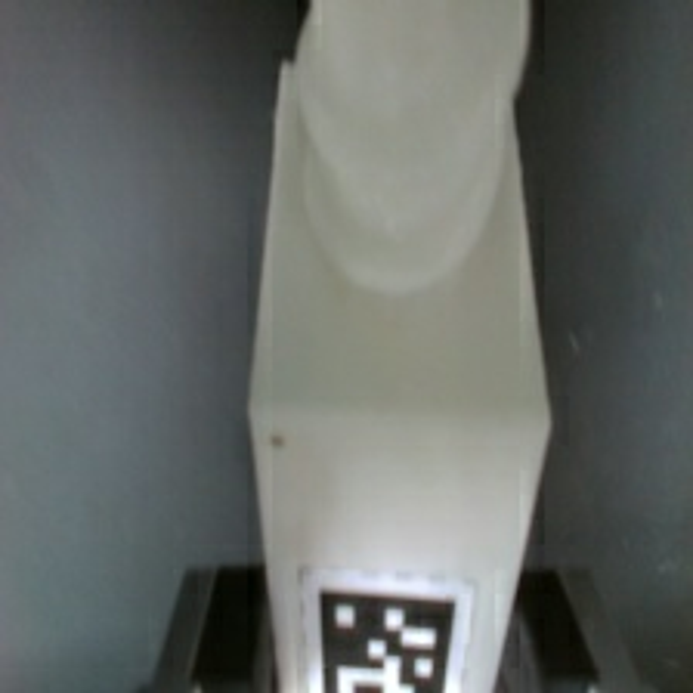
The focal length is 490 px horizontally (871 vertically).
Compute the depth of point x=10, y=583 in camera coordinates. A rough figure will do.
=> 17 cm
